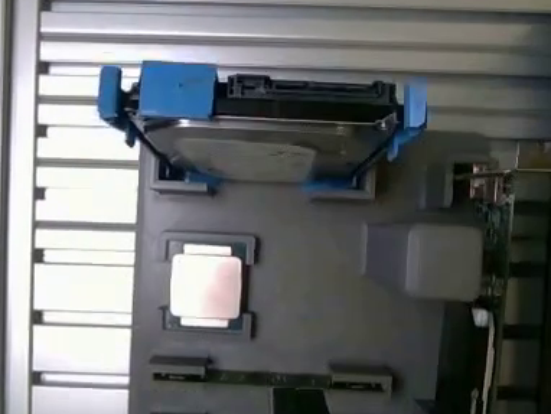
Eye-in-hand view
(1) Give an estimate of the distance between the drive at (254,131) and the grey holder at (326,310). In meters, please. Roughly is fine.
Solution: 0.17 m
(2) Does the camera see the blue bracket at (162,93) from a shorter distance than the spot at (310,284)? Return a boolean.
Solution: true
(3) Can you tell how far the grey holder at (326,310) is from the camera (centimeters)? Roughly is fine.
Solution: 35 cm
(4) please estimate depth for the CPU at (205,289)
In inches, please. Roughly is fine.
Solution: 13 in
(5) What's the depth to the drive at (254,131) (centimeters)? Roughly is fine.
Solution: 21 cm
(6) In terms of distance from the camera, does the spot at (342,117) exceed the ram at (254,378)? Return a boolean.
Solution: false
